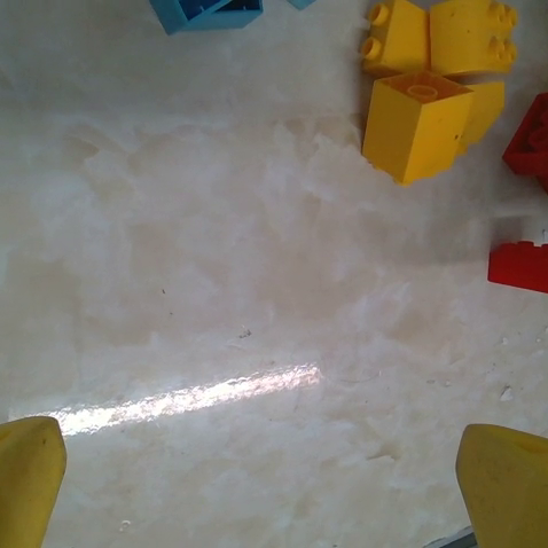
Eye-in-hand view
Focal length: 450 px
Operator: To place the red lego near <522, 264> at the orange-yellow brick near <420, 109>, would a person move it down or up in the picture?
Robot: Up
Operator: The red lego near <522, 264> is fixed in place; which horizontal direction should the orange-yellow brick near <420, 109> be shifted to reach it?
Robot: Right
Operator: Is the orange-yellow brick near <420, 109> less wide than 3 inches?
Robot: Yes
